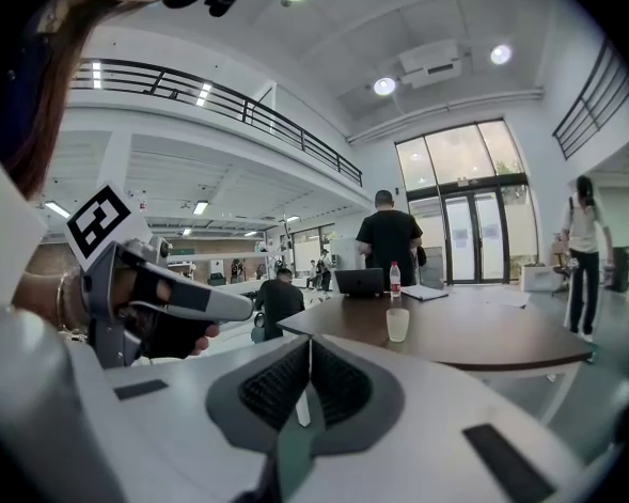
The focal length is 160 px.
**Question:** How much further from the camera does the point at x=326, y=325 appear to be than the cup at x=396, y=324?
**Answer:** About 0.2 m.

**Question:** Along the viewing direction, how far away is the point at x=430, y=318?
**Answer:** About 0.6 m.

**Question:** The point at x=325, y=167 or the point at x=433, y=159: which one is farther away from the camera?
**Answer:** The point at x=433, y=159.

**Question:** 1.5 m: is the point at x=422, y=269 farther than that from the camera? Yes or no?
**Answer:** Yes.

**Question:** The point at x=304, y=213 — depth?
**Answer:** About 4.9 m.

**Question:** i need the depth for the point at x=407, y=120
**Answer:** About 3.2 m.

